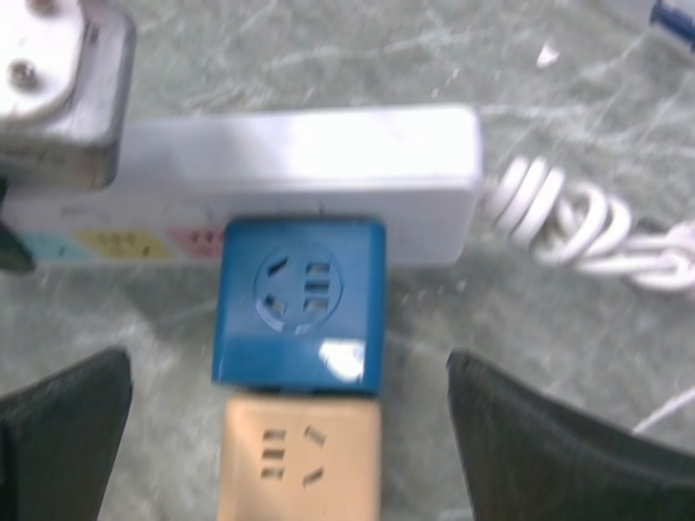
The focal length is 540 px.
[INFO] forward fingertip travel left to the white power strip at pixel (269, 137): 7 centimeters.
